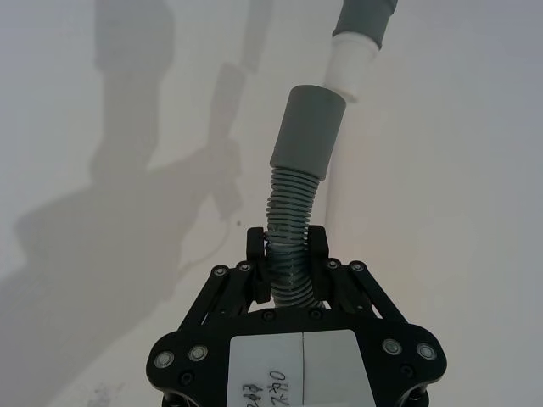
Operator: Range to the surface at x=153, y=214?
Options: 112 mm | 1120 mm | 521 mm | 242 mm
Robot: 242 mm
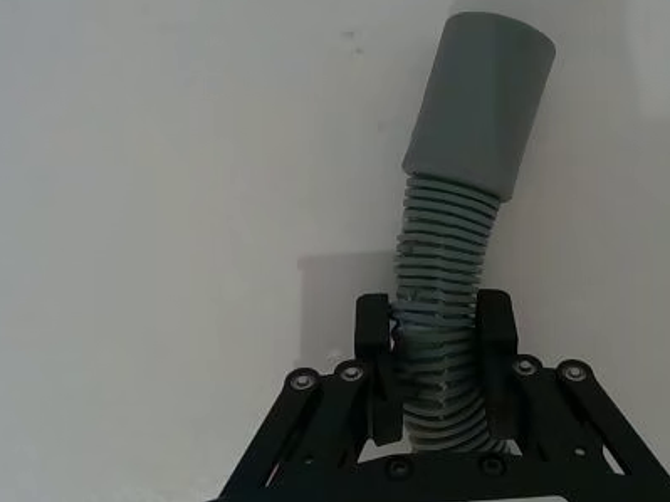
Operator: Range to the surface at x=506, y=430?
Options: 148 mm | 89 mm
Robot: 148 mm
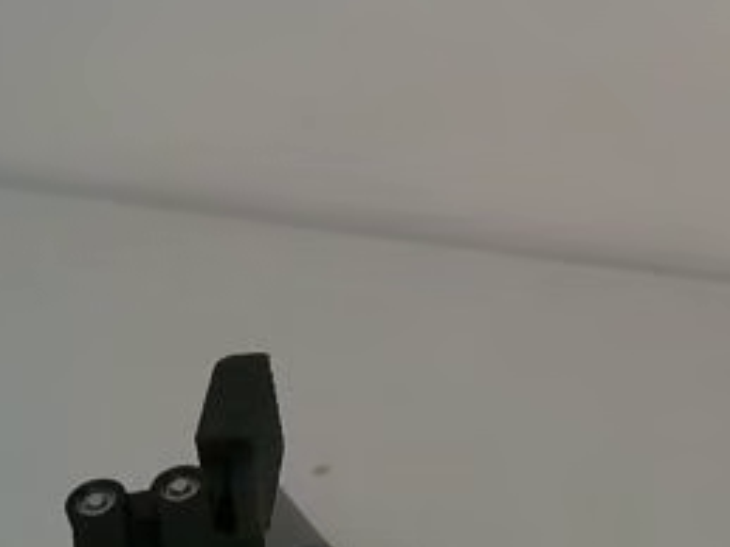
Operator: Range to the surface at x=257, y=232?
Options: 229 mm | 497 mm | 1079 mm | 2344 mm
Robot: 497 mm
